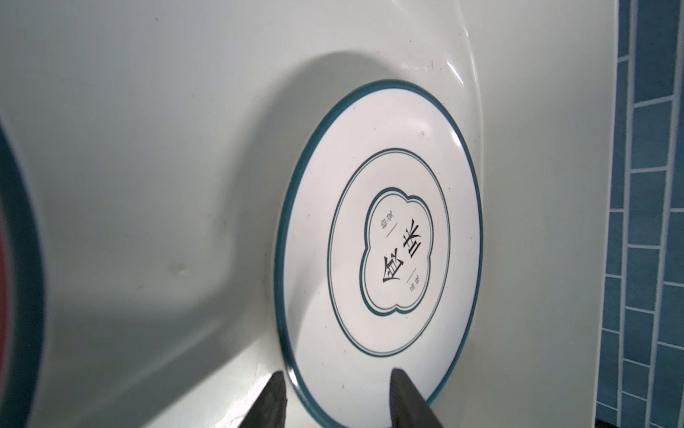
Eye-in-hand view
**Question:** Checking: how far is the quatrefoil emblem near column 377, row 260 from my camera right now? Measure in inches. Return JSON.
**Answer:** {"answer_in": 5.7}

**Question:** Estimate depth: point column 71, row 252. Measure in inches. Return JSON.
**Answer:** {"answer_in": 2.6}

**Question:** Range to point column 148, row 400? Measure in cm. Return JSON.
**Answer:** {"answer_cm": 7.8}

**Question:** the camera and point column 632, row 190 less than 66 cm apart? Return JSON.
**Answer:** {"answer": true}

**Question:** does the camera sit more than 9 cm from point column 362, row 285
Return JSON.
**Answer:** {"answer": true}

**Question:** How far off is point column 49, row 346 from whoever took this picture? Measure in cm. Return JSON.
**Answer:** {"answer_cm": 6.4}

